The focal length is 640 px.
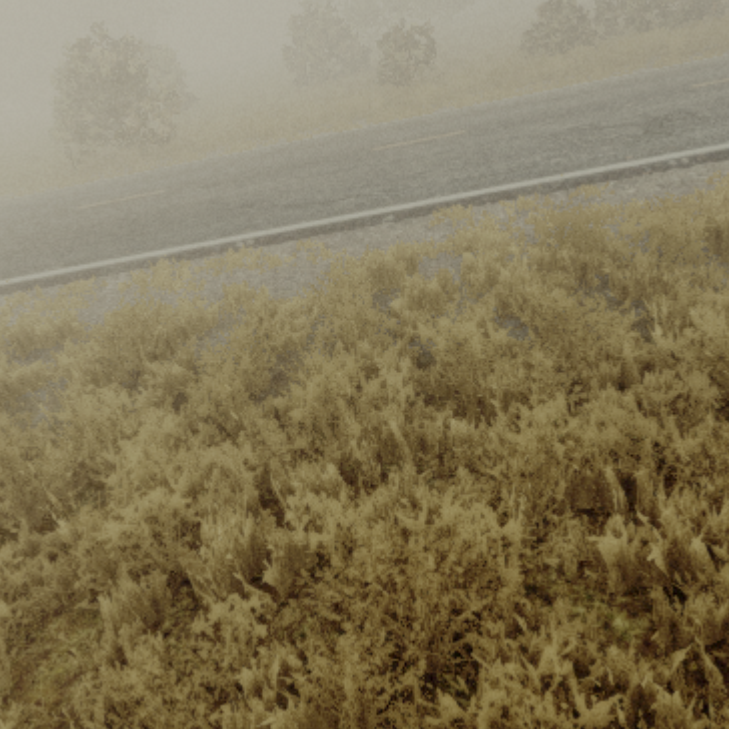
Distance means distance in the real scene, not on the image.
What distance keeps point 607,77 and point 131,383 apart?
48.9ft

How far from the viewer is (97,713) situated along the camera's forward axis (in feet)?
10.0

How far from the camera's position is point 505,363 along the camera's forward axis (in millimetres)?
4686

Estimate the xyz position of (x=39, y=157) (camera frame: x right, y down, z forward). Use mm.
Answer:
(-11288, -7203, 20618)

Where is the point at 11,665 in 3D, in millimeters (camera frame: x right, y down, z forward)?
(-1970, 1652, 3578)

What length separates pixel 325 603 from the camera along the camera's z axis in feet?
11.2

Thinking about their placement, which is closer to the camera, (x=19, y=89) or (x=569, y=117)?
(x=569, y=117)

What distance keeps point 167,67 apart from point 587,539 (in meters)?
26.6

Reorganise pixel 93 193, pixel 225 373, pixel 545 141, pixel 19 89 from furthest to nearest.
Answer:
pixel 19 89, pixel 93 193, pixel 545 141, pixel 225 373

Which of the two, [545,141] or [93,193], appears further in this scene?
[93,193]

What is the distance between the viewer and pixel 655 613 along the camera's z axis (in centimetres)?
318

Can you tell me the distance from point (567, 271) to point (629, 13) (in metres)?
18.6

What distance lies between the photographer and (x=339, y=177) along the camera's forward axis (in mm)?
10430

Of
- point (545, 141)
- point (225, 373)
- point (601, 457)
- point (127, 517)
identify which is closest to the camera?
point (127, 517)

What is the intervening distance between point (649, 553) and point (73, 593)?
328cm

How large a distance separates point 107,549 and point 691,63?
52.6ft

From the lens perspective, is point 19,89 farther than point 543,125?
Yes

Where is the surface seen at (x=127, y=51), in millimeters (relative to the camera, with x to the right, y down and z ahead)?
(-6879, -9098, 17151)

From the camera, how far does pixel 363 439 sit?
421 cm

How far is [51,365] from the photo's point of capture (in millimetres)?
6167

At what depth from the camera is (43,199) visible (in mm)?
13666

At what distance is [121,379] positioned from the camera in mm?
5919

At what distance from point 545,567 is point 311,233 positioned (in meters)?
5.95
